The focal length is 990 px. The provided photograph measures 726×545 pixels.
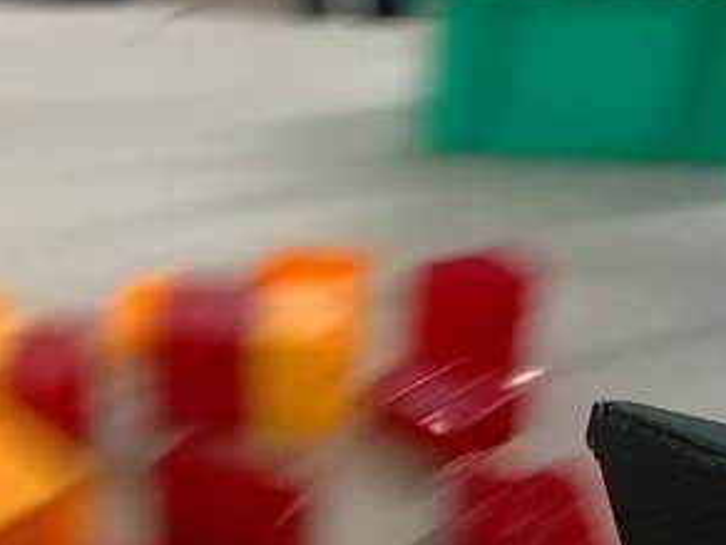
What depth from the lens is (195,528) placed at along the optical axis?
18.1 centimetres

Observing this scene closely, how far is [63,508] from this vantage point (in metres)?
0.170

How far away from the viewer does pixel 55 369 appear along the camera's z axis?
212 mm

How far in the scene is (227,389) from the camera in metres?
0.235

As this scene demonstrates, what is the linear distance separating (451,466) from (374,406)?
24mm

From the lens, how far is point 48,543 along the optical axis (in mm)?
168

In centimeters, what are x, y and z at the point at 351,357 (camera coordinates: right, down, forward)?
(-0.3, 2.1, 24.8)

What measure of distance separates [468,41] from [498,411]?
247mm

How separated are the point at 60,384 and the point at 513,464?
0.363ft

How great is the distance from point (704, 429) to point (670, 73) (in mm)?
387

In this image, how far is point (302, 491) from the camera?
0.603 ft

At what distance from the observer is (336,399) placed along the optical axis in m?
0.244

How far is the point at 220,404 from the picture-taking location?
0.776 feet

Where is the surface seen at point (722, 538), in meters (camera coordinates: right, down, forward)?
(0.028, 0.021, 0.082)

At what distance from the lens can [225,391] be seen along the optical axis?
235 mm

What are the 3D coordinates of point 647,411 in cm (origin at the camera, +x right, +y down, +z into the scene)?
(2.8, 1.4, 10.1)

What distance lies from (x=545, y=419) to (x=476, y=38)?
0.773ft
